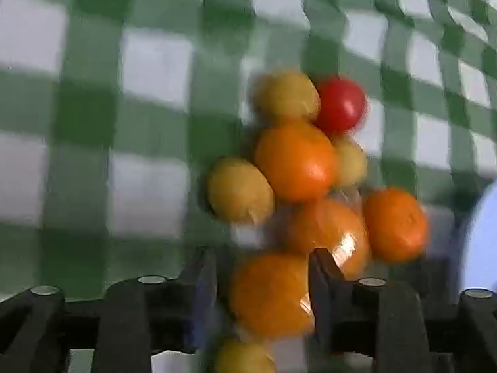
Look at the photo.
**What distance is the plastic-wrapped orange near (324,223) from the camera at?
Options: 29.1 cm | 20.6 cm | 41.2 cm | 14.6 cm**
20.6 cm

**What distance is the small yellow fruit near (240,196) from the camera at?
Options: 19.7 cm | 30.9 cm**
19.7 cm

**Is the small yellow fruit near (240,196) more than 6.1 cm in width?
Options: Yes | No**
No

